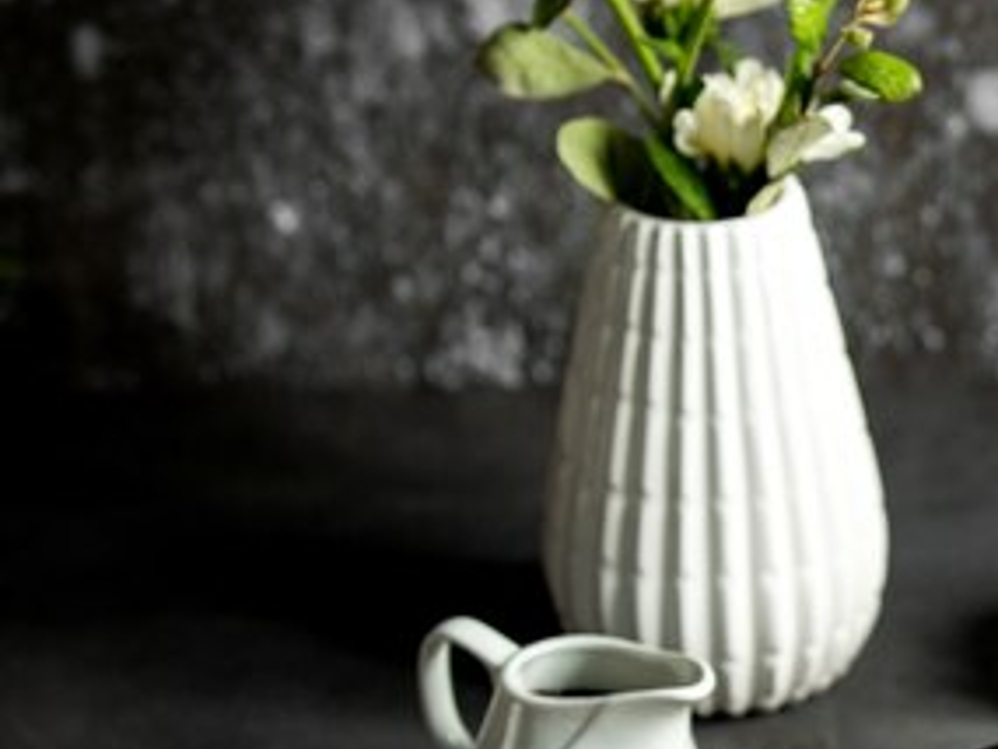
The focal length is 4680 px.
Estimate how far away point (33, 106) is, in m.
1.71
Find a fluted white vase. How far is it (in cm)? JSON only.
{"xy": [719, 456], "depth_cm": 146.6}
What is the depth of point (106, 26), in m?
1.70
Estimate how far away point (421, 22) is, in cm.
171.1
